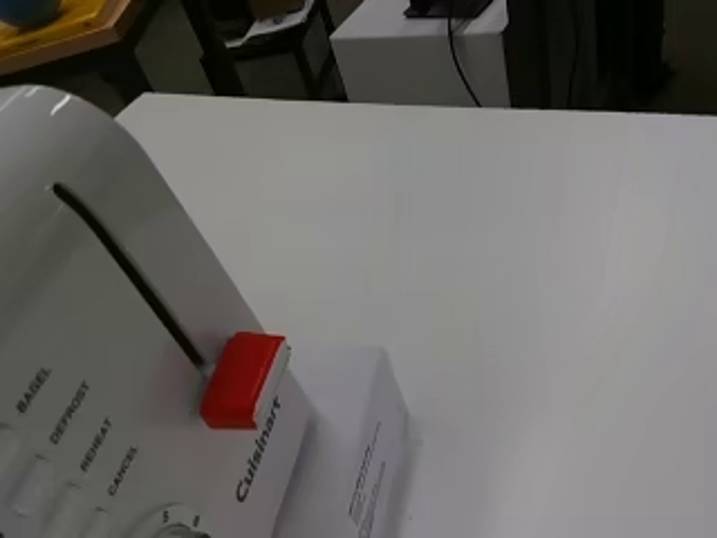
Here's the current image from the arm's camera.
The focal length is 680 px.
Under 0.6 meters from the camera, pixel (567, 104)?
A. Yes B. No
B
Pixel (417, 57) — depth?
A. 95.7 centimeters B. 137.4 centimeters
B
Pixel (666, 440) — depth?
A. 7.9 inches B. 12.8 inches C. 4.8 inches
B
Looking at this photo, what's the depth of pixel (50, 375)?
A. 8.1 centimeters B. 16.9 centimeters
B
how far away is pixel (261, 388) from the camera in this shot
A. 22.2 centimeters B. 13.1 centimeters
A
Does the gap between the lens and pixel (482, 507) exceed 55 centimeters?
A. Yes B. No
B
